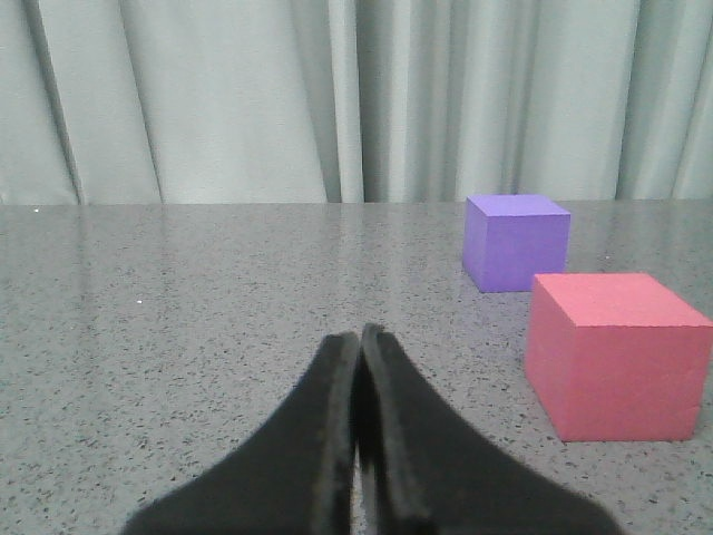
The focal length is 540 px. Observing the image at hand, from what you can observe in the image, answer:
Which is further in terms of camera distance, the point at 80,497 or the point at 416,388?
the point at 80,497

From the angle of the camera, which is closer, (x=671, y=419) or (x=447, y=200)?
(x=671, y=419)

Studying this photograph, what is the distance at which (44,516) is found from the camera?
0.693 ft

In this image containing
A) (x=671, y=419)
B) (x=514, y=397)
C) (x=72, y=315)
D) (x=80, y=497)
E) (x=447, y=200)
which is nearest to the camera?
(x=80, y=497)

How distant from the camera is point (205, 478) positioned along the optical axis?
0.062 metres

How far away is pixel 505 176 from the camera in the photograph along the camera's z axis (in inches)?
27.28

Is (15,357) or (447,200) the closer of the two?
(15,357)

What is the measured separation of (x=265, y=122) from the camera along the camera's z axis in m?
0.628

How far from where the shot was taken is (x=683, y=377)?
0.239 m

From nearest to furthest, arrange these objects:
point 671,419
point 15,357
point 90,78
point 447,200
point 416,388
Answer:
point 416,388
point 671,419
point 15,357
point 90,78
point 447,200

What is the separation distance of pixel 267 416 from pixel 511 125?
1.709 ft

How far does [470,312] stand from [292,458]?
321 mm

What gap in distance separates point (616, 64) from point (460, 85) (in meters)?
0.171

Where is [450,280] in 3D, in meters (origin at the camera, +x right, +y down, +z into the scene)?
(0.074, 0.030, 0.431)

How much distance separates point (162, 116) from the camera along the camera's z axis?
24.66 inches

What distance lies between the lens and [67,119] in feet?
1.998

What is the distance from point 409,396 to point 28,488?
21.4 centimetres

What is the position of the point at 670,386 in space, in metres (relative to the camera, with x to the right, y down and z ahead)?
(0.137, 0.063, 0.241)

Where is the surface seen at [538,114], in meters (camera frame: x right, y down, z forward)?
(0.219, -0.155, 0.664)

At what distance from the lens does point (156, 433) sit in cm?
25.8

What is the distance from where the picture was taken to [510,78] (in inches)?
25.34

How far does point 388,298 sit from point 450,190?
326mm

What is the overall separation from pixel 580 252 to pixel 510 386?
243mm
